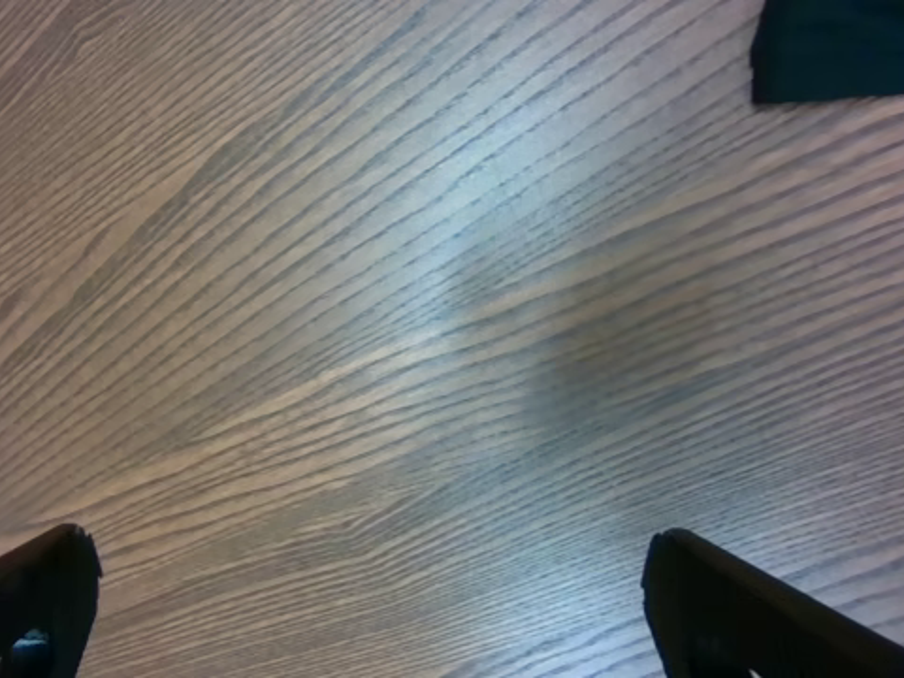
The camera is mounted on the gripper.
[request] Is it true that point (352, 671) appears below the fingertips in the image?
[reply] Yes.
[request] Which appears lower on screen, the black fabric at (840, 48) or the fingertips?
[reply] In the photo, the fingertips appear lower than the black fabric at (840, 48).
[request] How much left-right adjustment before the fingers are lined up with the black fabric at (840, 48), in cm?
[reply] Lining my fingers up with the black fabric at (840, 48) takes a sideways move of 16.7 centimetres to the right.
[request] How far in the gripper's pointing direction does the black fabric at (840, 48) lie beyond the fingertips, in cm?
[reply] In the pointing direction, the distance still to close between the jaws and the black fabric at (840, 48) is 16.9 centimetres.
